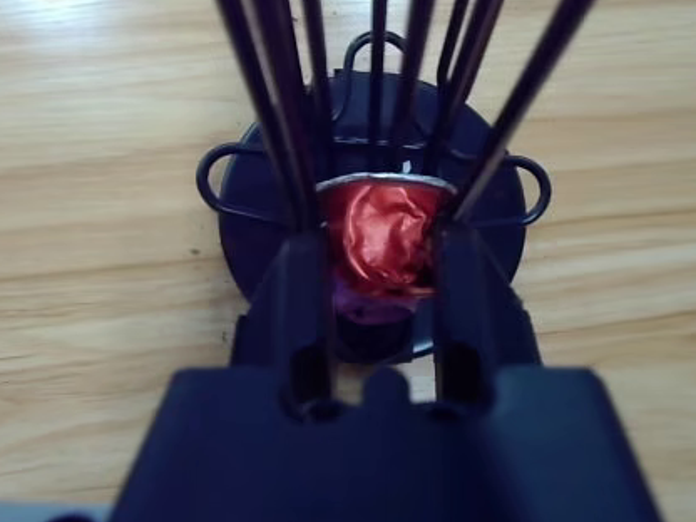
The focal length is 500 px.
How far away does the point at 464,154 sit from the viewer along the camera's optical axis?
0.18 meters

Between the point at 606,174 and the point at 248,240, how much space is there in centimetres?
14.2

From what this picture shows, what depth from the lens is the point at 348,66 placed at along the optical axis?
18.0 centimetres

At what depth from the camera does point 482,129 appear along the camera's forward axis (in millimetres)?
185

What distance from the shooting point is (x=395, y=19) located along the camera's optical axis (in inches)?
8.23

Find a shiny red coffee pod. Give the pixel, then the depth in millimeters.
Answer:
[378,235], 119 millimeters

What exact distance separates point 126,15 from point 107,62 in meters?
0.02

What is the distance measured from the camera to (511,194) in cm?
17.9

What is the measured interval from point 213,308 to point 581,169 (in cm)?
15.1

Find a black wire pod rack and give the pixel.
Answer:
[268,251]

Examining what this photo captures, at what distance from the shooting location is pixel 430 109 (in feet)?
0.61

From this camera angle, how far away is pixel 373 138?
0.18 m

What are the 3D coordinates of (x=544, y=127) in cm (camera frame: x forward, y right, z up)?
(19.7, 8.0, 5.4)

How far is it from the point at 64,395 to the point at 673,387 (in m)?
0.21

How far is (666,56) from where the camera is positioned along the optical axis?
0.674 feet

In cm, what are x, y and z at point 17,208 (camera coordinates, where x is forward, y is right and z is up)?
(18.8, -11.9, 1.9)

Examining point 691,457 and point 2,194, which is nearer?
point 691,457
